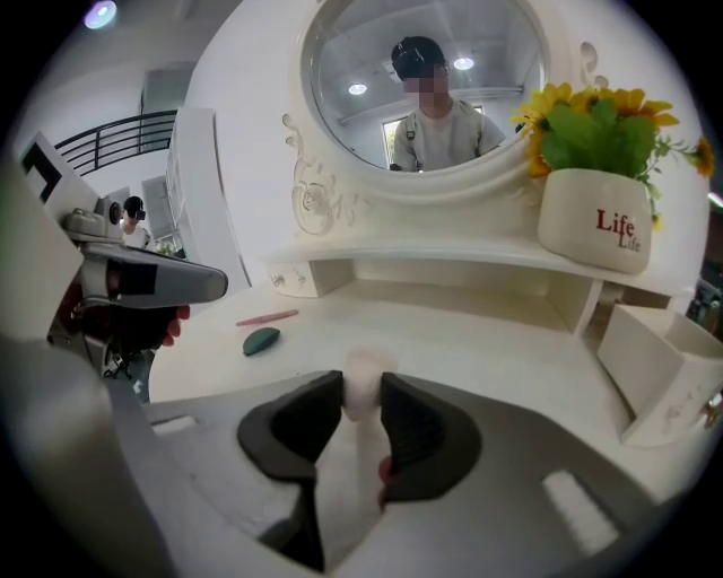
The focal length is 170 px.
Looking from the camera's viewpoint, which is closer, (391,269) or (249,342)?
(249,342)

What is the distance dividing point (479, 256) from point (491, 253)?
0.040 ft

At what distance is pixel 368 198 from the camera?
289 millimetres

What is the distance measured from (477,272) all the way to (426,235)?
102 mm

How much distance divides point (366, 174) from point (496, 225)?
223 mm

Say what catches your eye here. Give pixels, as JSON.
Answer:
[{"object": "pale pink sponge", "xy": [363, 367]}, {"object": "round mirror", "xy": [425, 90]}]

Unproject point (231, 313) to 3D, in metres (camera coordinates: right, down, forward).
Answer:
(-0.284, 0.051, 0.312)

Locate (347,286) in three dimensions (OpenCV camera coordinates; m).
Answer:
(-0.032, -0.007, 0.341)

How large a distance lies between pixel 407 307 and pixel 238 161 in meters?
0.990

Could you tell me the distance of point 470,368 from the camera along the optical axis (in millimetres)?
129

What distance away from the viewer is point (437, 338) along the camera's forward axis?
173 millimetres

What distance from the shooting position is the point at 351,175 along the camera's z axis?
10.79 inches

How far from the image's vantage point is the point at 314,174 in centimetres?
32.1

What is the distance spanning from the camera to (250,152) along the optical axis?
0.523 metres

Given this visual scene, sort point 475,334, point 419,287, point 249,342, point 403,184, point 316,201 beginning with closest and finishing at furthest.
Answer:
point 475,334 → point 249,342 → point 403,184 → point 419,287 → point 316,201

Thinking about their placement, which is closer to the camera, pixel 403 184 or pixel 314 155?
pixel 403 184

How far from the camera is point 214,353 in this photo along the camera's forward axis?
19.3 centimetres

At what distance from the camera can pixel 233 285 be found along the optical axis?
3.198 ft
